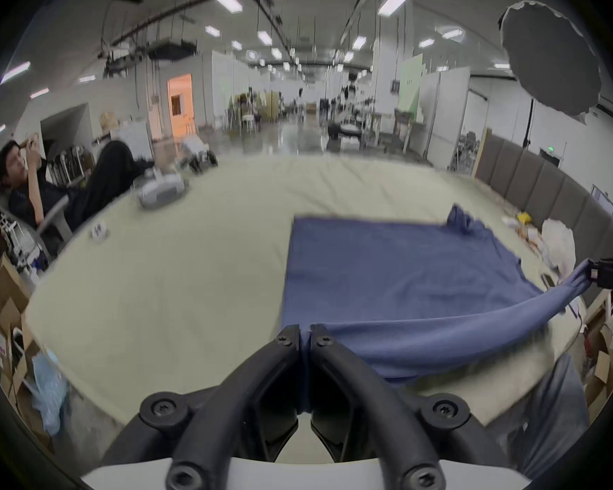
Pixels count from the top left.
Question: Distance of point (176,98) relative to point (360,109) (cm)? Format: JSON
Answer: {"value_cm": 609.1}

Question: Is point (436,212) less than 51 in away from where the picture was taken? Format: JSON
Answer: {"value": true}

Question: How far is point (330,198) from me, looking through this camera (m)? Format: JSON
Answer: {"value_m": 0.590}

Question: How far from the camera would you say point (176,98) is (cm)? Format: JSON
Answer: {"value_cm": 458.3}

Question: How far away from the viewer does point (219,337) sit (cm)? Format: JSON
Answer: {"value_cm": 24.7}

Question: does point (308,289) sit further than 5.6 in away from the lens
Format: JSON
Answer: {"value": true}

